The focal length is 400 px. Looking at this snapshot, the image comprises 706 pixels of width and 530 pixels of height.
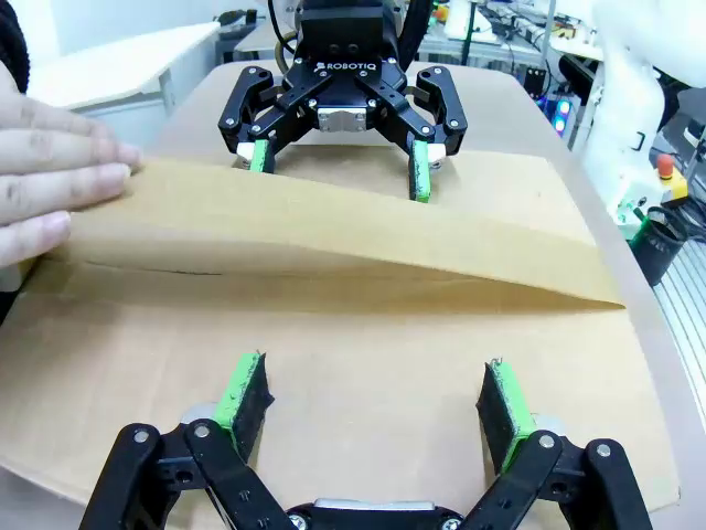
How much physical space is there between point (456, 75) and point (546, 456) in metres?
0.78

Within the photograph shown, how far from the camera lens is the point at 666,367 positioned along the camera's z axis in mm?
256

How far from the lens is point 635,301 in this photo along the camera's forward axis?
305 millimetres

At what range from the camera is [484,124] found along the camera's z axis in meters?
0.54

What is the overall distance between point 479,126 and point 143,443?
57.4 cm

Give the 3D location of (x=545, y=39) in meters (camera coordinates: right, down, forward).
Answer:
(0.872, -1.162, 1.493)

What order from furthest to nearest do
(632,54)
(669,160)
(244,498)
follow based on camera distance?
(669,160), (632,54), (244,498)

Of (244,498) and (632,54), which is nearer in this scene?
(244,498)

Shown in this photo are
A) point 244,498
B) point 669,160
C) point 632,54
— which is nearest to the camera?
point 244,498

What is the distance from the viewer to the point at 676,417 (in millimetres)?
225

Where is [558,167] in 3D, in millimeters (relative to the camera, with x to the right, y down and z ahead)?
(258, -153, 461)

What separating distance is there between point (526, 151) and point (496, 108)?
0.15m

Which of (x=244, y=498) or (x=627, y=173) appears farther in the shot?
(x=627, y=173)

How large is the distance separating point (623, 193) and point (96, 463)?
75.9 cm

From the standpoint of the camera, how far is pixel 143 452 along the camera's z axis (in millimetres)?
90

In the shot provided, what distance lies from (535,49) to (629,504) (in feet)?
6.97

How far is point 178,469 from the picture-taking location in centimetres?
9.6

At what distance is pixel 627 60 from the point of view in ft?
1.47

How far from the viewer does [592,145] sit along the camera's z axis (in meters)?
0.57

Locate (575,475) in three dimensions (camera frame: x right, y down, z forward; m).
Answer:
(0.061, 0.054, 0.093)

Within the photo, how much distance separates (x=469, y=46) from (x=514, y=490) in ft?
5.75

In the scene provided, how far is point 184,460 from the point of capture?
9.6 centimetres
